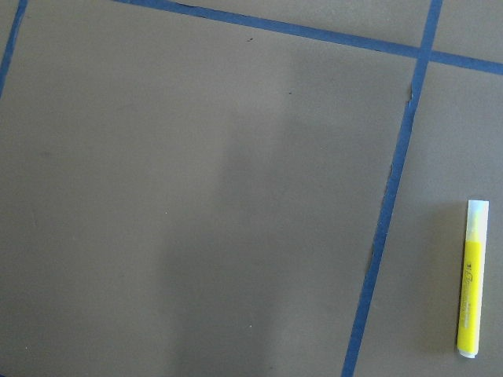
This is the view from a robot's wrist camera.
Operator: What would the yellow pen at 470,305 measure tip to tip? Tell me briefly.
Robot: The longest measurement of the yellow pen at 470,305 is around 13.2 cm.
